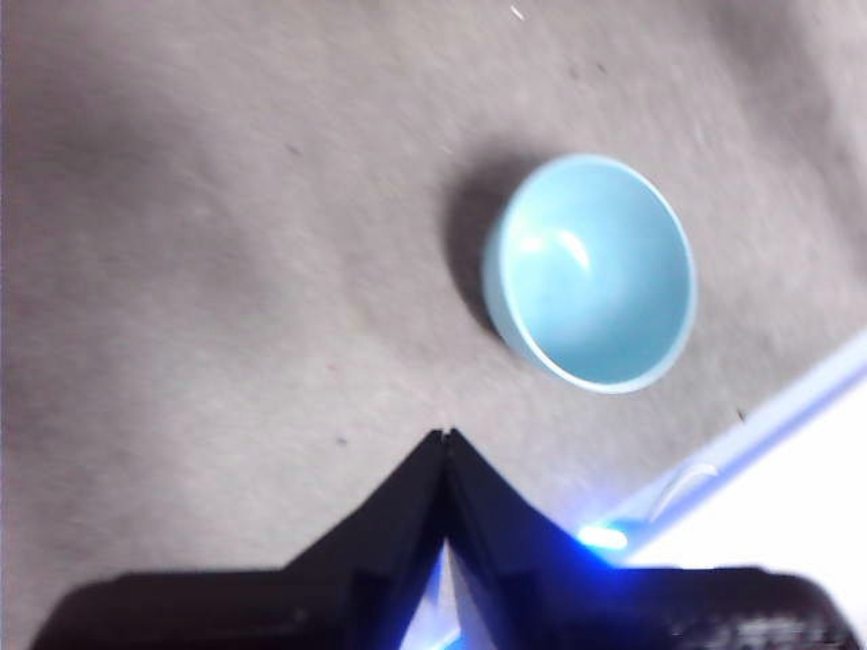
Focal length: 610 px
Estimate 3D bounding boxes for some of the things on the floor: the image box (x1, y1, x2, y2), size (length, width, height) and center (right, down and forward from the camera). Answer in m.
light blue bowl: [482, 154, 696, 393], [0.119, 0.116, 0.056], [0.074, -0.025, 0.332] m

